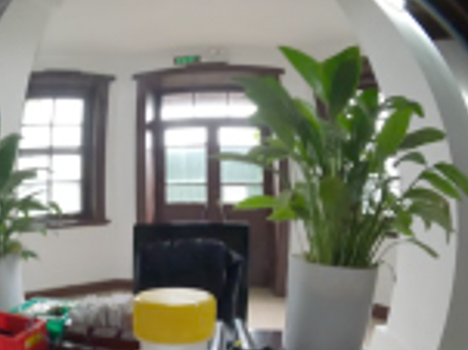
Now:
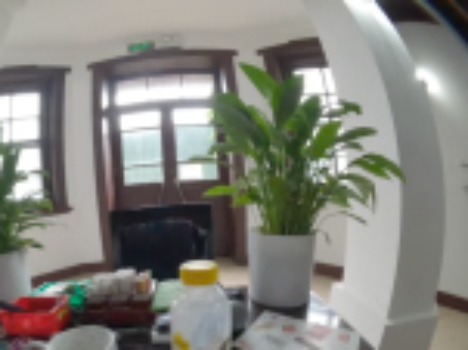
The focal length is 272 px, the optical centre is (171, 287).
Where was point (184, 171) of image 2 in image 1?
[228, 193]
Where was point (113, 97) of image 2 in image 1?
[158, 111]
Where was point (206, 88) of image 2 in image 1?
[252, 107]
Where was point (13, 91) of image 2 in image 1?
[56, 96]
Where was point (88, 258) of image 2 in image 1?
[121, 274]
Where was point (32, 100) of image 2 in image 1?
[76, 107]
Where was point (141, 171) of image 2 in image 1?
[184, 190]
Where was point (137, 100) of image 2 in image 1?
[183, 116]
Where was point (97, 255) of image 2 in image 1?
[129, 272]
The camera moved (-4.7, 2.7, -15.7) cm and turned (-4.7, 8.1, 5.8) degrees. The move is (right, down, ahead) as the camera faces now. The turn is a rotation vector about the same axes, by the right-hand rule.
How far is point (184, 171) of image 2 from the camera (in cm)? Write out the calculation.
Match in image 1: (228, 193)
Lens distortion: too large to triangulate
Depth by eye ≈ 345.9 cm
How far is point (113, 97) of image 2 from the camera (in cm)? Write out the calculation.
Match in image 1: (158, 111)
Lens distortion: too large to triangulate
Depth by eye ≈ 308.7 cm
